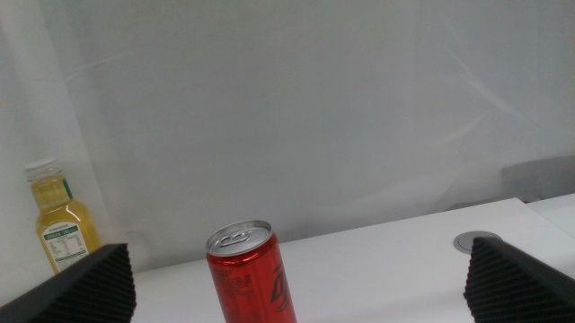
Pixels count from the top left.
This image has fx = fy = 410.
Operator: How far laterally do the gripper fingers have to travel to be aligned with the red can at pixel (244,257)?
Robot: left 1.4 inches
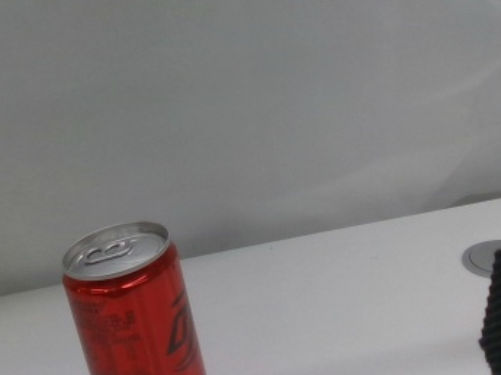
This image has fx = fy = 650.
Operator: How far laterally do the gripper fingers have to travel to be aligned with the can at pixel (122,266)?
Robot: left 1.5 inches
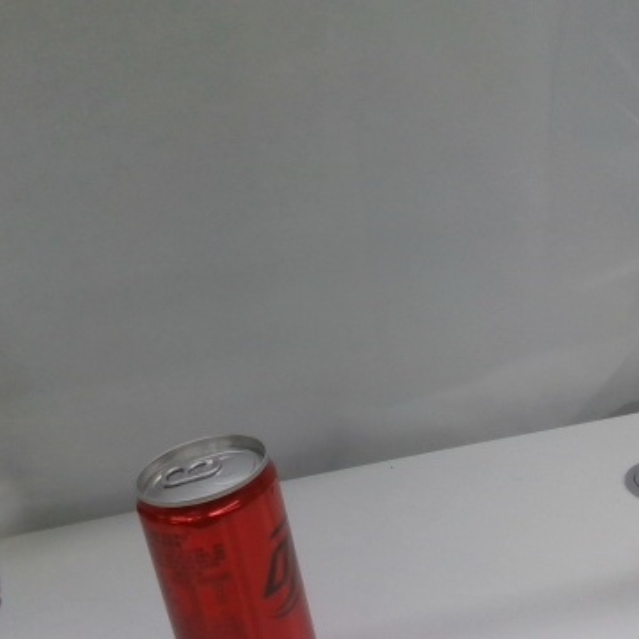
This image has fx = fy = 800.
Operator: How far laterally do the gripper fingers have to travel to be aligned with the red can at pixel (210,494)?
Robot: left 1.5 inches
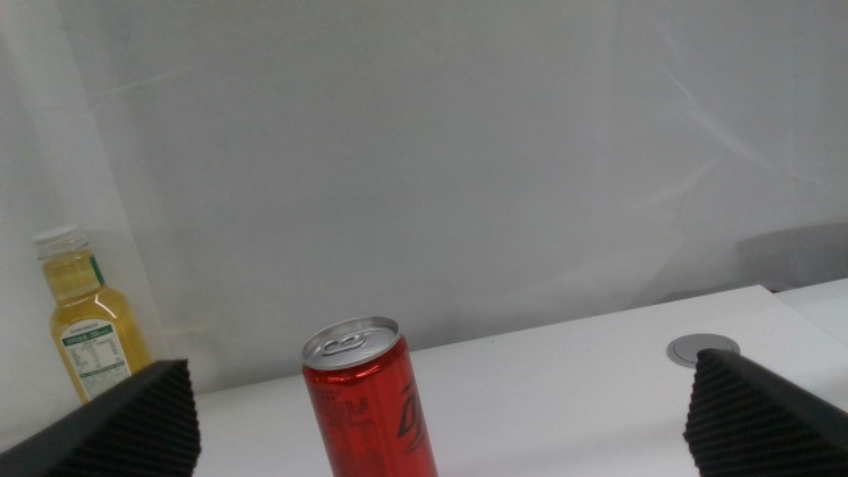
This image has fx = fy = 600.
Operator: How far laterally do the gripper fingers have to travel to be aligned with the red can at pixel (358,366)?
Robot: left 1.5 inches
